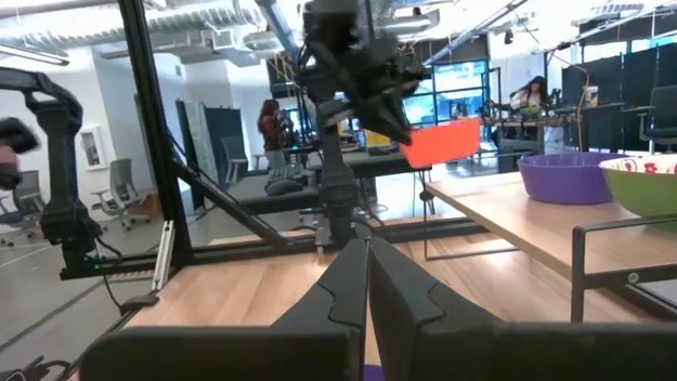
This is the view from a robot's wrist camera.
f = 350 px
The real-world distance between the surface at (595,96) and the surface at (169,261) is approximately 485.0 cm.
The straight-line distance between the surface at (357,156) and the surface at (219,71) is 399.9 cm.
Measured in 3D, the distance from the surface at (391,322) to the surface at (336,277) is 1.6 cm.
